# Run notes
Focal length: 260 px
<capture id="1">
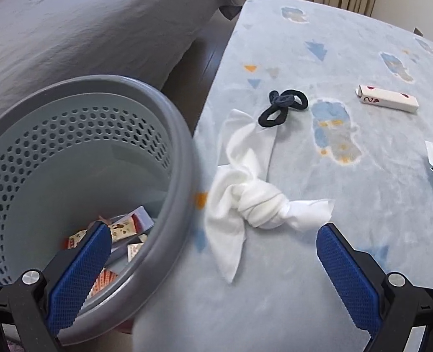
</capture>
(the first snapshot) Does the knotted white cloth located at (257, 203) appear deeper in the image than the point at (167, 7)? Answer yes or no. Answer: No.
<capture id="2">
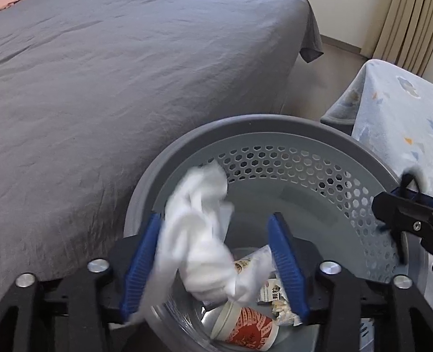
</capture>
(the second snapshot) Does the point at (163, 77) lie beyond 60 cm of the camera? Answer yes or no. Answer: No.
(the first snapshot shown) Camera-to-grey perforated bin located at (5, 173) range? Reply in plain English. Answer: I'd estimate 24.0 cm.
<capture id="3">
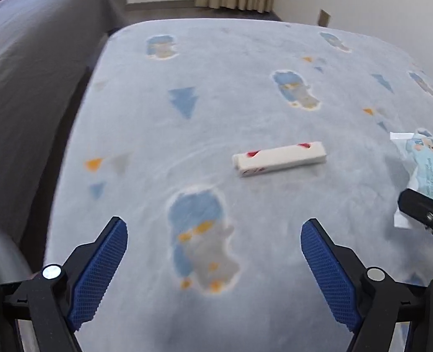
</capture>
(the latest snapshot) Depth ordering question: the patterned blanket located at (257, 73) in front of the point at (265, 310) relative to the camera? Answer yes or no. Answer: No.
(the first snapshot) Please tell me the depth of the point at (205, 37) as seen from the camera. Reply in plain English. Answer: Maybe 123.9 cm.
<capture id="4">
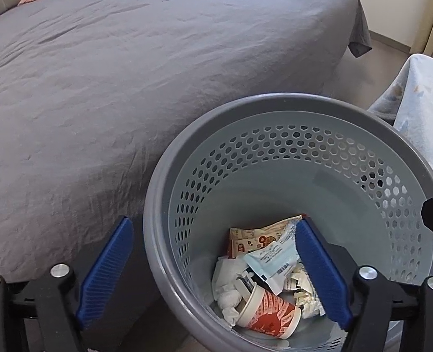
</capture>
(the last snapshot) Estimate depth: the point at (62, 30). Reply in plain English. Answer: Roughly 43.0 cm.
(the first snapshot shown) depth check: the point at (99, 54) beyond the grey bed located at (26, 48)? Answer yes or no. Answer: Yes.
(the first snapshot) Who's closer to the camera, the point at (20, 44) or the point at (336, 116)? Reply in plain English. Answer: the point at (336, 116)
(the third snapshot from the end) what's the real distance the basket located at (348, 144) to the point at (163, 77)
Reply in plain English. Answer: Roughly 23.9 cm.
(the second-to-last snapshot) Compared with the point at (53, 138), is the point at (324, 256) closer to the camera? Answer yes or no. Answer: Yes.
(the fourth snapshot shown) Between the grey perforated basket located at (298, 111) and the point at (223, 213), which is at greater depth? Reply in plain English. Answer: The point at (223, 213) is further away.
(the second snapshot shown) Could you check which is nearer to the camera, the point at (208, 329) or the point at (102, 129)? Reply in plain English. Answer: That's the point at (102, 129).
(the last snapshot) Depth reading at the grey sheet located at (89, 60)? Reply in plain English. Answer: Roughly 30.7 cm from the viewpoint.
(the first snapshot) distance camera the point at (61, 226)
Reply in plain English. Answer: Its depth is about 34.6 cm.
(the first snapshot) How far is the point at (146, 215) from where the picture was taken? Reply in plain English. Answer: Its depth is about 40.2 cm.
